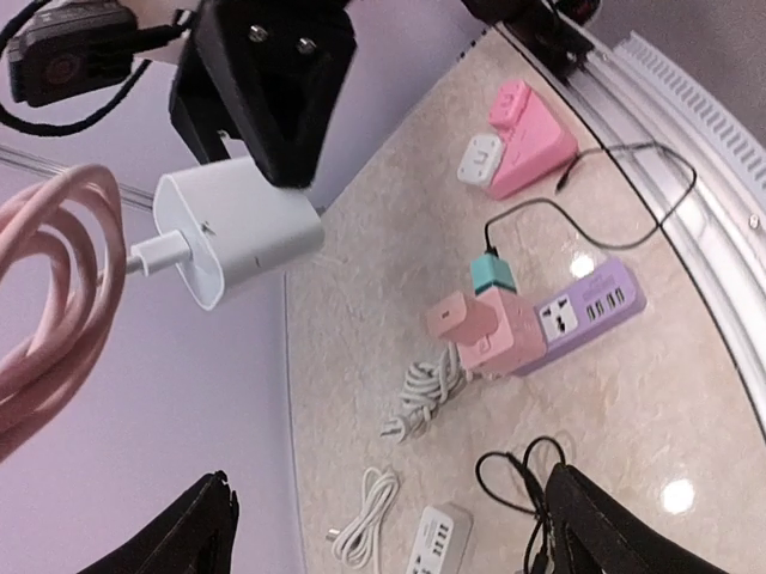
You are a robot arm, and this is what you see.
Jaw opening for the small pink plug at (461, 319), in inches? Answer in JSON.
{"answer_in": 2.1}
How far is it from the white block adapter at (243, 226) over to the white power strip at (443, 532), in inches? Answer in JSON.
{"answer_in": 16.0}
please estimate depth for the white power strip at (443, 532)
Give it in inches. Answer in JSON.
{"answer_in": 15.7}
